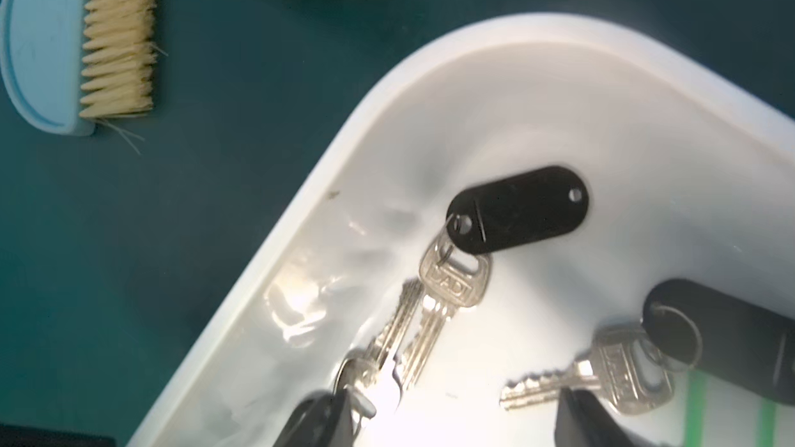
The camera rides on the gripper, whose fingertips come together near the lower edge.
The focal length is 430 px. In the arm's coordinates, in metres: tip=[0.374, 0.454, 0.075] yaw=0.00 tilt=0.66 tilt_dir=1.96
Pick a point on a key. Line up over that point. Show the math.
Key: at (455, 286)
Spot straight below the gripper: (504, 369)
Gap right in the image ≈ -0.016 m
Gap up in the image ≈ 0.025 m
Image right, in the arm's axes = (cos(yaw), sin(yaw)) = (cos(0.00), sin(0.00)) = (1.000, 0.000)
Image up, in the arm's axes = (-sin(yaw), cos(yaw)) = (0.000, 1.000)
Move = gap right × image right + gap up × image up = -0.016 × (1.000, 0.000) + 0.025 × (0.000, 1.000) = (-0.016, 0.025) m
Target = tip + move = (0.374, 0.454) + (-0.016, 0.025) = (0.358, 0.479) m
Distance to move = √((-0.016)² + 0.025²) = 0.030 m
Lined up already (within 0.02 m)? 0.030 ≥ 0.02, so no
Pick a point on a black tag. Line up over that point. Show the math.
Black tag: at (758, 350)
Spot straight below the gripper: (504, 369)
Gap right in the image ≈ 0.072 m
Gap up in the image ≈ 0.012 m
Image right, in the arm's axes = (cos(yaw), sin(yaw)) = (cos(0.00), sin(0.00)) = (1.000, 0.000)
Image up, in the arm's axes = (-sin(yaw), cos(yaw)) = (0.000, 1.000)
Move = gap right × image right + gap up × image up = 0.072 × (1.000, 0.000) + 0.012 × (0.000, 1.000) = (0.072, 0.012) m
Target = tip + move = (0.374, 0.454) + (0.072, 0.012) = (0.446, 0.466) m
Distance to move = √(0.072² + 0.012²) = 0.073 m
Lined up already (within 0.02 m)? 0.073 ≥ 0.02, so no
